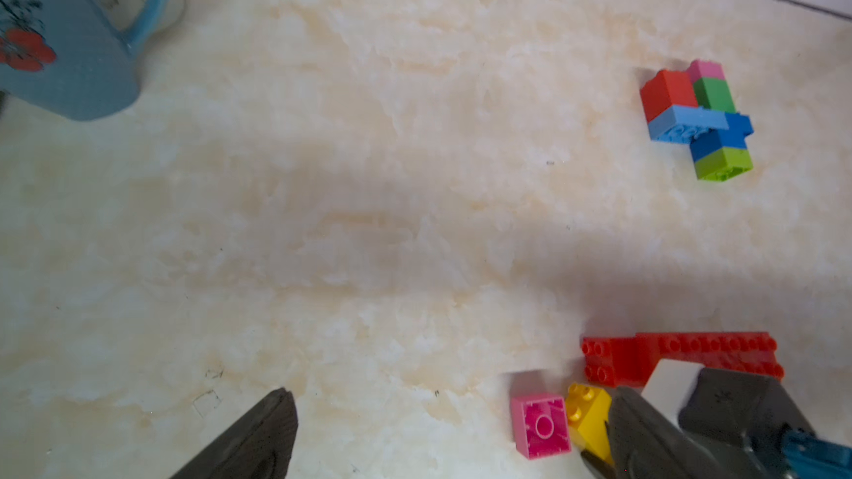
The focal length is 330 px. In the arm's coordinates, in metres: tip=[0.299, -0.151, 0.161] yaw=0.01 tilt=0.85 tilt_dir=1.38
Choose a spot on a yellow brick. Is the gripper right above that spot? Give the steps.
Yellow brick: pixel (588, 402)
Going straight down, the gripper lands at: (400, 379)
Error right in the picture ≈ 0.127 m
Error up in the picture ≈ -0.014 m
Picture right, in the arm's axes = (cos(yaw), sin(yaw)) = (cos(0.01), sin(0.01)) = (1.000, 0.010)
Picture up, in the arm's axes = (-sin(yaw), cos(yaw)) = (-0.010, 1.000)
Move = error right * picture right + error up * picture up = 0.127 * (1.000, 0.010) + (-0.014) * (-0.010, 1.000) = (0.127, -0.013) m
Goal = tip + move = (0.299, -0.151) + (0.127, -0.013) = (0.426, -0.164) m
Length of the move = sqrt(0.127^2 + (-0.013)^2) = 0.128 m
Lined up (within 0.02 m)? 0.128 >= 0.02, so no
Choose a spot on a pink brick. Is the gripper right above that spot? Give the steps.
Pink brick: pixel (703, 68)
Going straight down, the gripper lands at: (400, 379)
Error right in the picture ≈ 0.301 m
Error up in the picture ≈ 0.275 m
Picture right, in the arm's axes = (cos(yaw), sin(yaw)) = (cos(0.01), sin(0.01)) = (1.000, 0.010)
Picture up, in the arm's axes = (-sin(yaw), cos(yaw)) = (-0.010, 1.000)
Move = error right * picture right + error up * picture up = 0.301 * (1.000, 0.010) + 0.275 * (-0.010, 1.000) = (0.298, 0.278) m
Goal = tip + move = (0.299, -0.151) + (0.298, 0.278) = (0.597, 0.127) m
Length of the move = sqrt(0.298^2 + 0.278^2) = 0.408 m
Lined up (within 0.02 m)? 0.408 >= 0.02, so no
